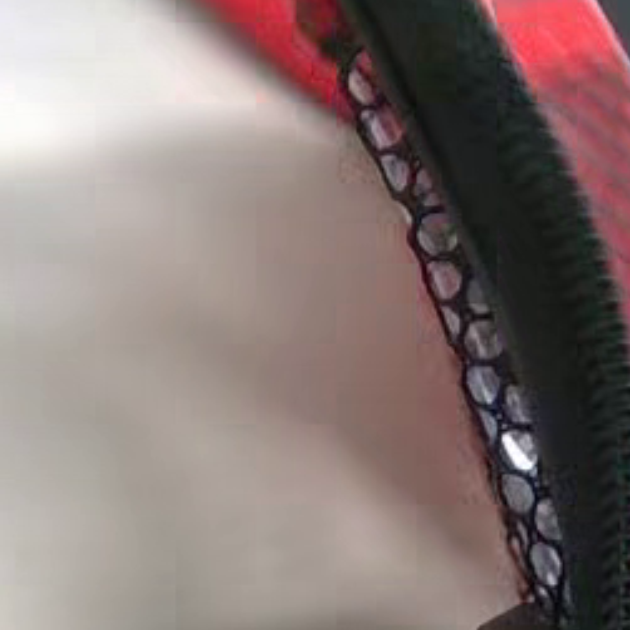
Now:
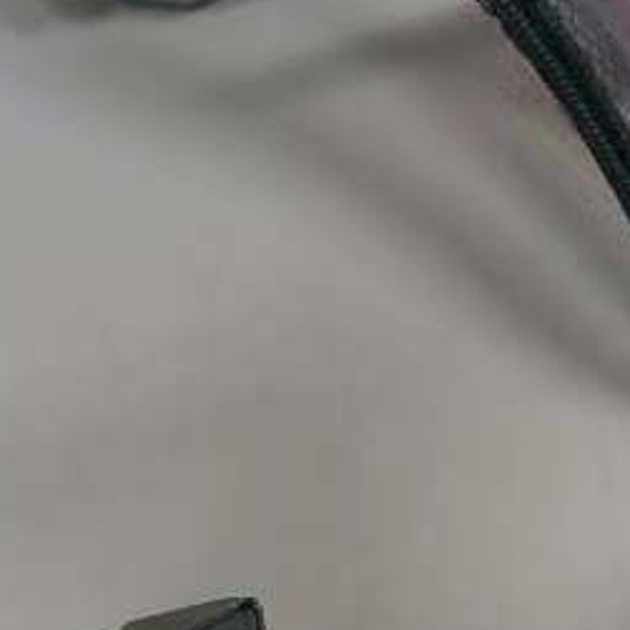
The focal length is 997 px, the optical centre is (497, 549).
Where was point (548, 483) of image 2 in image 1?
out of view
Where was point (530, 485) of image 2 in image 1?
out of view
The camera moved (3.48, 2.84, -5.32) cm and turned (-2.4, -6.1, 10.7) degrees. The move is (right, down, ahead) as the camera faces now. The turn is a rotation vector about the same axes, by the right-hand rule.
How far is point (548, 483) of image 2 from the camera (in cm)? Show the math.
Same point in image 1: out of view, so can't triangulate
Estimated depth ≈ 17.1 cm
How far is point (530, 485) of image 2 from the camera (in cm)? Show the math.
Same point in image 1: out of view, so can't triangulate
Estimated depth ≈ 17.0 cm
